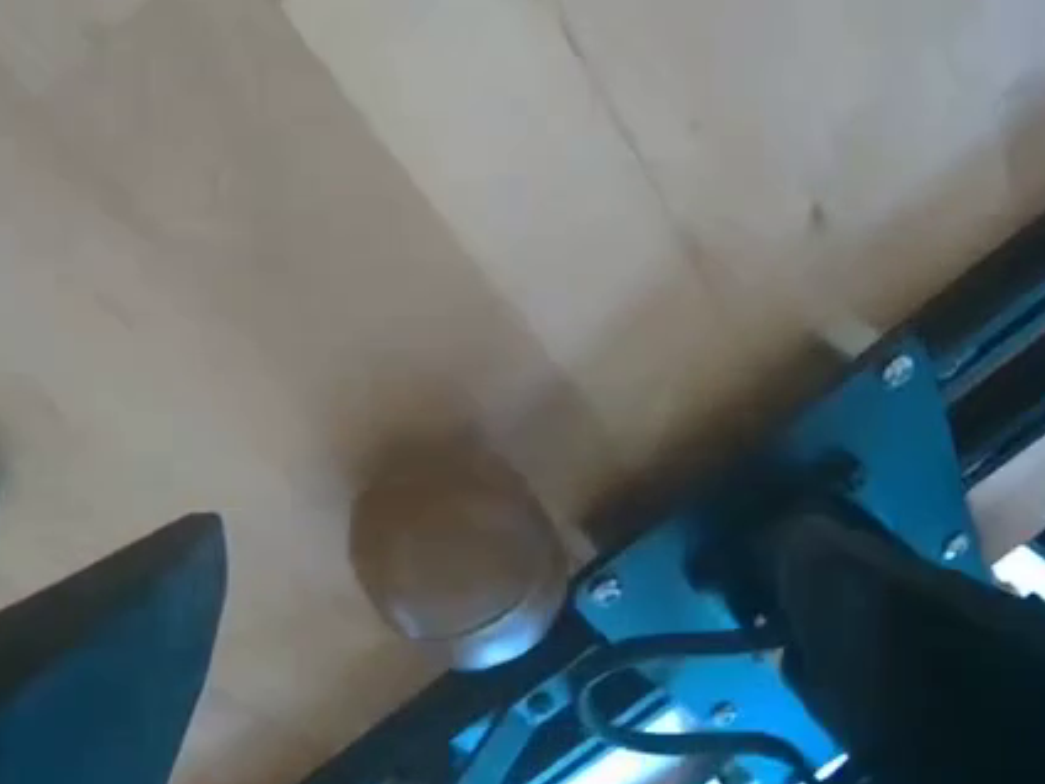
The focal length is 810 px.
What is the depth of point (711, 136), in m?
0.197
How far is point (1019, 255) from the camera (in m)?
0.243
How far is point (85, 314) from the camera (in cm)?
17.1
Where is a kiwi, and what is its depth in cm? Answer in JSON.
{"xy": [454, 563], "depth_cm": 19.1}
